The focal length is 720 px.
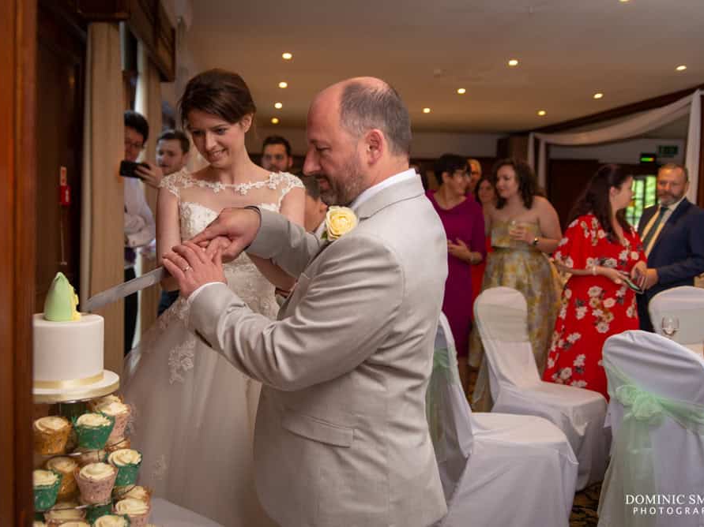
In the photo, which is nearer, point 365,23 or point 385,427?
point 385,427

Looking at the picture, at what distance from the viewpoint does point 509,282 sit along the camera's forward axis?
490cm

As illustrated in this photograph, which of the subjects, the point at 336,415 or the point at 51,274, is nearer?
the point at 336,415

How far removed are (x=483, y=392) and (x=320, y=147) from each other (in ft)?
10.1

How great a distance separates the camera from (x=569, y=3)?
5.57 m

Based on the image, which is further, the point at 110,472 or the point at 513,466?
the point at 513,466

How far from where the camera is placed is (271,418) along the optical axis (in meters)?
1.52

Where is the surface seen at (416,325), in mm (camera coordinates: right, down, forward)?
(124, 120, 1397)

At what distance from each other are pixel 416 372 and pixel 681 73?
815cm

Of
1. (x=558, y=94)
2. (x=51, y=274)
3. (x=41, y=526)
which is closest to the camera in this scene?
(x=41, y=526)

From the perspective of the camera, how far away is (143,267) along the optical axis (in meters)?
6.01

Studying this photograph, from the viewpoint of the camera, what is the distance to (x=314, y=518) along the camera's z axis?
56.0 inches

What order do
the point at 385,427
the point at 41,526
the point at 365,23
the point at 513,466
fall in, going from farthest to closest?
the point at 365,23, the point at 513,466, the point at 385,427, the point at 41,526

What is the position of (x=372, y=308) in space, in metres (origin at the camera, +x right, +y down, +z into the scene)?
(0.04, 0.08, 1.30)

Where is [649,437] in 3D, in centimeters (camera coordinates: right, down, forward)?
(100, 59, 243)

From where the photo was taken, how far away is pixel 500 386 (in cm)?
372

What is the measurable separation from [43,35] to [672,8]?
4713 millimetres

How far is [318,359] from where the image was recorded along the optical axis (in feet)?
4.29

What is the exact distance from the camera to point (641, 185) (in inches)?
580

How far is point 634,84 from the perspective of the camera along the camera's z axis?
9135mm

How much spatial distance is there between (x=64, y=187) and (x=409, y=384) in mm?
2695

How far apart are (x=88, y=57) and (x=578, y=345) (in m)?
3.03

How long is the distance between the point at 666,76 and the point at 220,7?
211 inches
